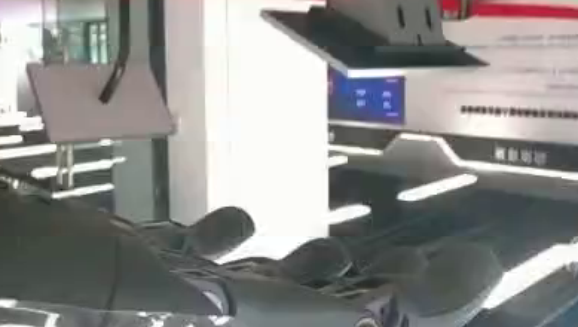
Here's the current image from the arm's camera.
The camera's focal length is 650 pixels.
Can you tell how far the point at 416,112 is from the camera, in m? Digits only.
7.45
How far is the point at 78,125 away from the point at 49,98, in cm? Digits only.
9
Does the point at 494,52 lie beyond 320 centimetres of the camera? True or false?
true
